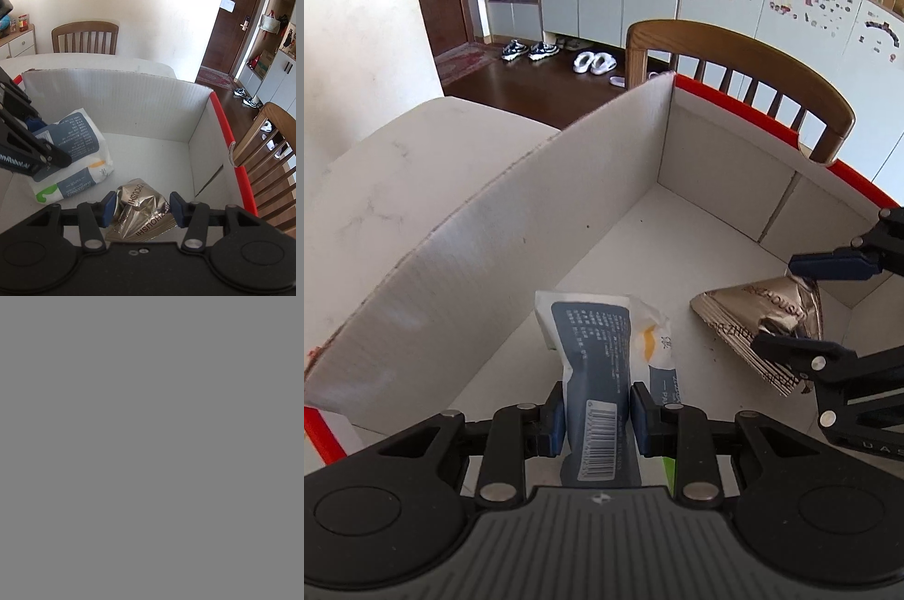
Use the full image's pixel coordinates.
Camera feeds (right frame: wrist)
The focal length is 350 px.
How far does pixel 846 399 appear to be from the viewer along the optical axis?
0.113 metres

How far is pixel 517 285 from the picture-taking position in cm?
19.5

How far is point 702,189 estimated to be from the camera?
0.850 ft

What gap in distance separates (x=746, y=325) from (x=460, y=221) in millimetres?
158

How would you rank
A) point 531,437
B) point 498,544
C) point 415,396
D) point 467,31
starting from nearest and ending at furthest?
point 498,544 < point 531,437 < point 415,396 < point 467,31

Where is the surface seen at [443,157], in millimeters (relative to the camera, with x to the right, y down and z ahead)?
(-165, -147, 309)

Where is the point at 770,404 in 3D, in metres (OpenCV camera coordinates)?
(0.109, 0.067, 0.201)

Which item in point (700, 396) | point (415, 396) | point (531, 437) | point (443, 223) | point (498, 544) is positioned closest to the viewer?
point (498, 544)

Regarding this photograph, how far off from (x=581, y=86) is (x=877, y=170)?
1.681 m

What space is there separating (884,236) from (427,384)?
254mm

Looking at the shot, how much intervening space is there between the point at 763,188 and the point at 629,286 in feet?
0.396

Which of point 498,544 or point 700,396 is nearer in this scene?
point 498,544

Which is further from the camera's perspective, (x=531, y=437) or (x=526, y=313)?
(x=526, y=313)

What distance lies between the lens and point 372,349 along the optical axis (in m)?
0.118

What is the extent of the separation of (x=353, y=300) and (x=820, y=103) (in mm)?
704

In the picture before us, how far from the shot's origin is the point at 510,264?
0.584ft

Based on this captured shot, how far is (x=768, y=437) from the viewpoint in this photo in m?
0.082

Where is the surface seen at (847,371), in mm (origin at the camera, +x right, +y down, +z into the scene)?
(99, 28, 112)

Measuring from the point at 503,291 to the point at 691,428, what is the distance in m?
0.133

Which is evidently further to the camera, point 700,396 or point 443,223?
point 700,396

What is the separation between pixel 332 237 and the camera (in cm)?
26.1

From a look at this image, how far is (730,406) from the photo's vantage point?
20.1cm

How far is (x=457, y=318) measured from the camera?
16.1 cm
